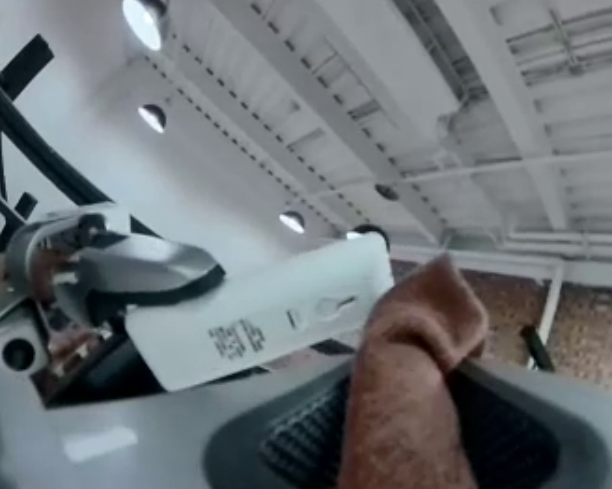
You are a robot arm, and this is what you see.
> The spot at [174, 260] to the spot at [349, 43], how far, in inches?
94.6 in.
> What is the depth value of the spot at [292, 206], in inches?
256.3 in.
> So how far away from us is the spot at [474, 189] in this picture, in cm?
226.9 cm.
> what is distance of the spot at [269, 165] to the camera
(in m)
5.813 m.
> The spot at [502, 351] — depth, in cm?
226.5 cm.
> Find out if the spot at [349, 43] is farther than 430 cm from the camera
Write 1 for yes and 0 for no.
0
